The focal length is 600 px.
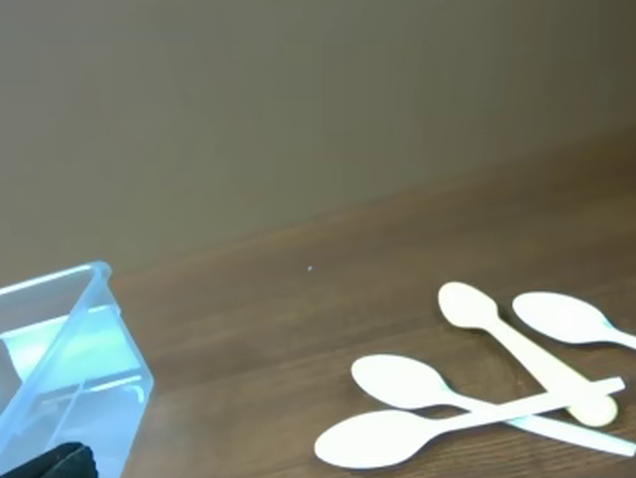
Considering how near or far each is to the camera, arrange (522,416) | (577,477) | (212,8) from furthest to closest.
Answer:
(212,8) → (522,416) → (577,477)

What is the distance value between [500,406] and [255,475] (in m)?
0.147

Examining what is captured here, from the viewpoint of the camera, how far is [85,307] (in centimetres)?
38.8

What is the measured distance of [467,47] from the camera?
1.827 feet

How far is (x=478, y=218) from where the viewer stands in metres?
0.529

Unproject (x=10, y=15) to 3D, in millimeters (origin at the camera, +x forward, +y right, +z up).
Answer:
(549, -261, 191)

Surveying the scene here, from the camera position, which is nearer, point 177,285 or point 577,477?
point 577,477

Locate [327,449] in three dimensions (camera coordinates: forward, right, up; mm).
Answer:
(344, 6, -122)

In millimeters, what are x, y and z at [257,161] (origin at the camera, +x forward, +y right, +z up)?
(611, -58, 77)

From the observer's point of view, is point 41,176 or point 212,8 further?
point 41,176

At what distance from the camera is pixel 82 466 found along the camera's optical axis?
0.308ft

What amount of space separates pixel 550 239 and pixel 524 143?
6.86 inches

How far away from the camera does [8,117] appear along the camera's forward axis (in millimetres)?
592

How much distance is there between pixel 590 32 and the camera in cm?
54.9

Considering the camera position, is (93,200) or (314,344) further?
(93,200)

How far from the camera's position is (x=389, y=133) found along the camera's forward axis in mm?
598

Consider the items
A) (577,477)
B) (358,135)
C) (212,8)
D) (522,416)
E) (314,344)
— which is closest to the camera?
(577,477)

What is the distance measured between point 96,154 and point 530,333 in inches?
17.48

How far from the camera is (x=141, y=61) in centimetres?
56.7

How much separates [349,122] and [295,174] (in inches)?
3.00

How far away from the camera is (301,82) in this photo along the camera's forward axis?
574 millimetres

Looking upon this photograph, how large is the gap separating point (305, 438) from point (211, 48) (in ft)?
1.196

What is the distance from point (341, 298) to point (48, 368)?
222mm
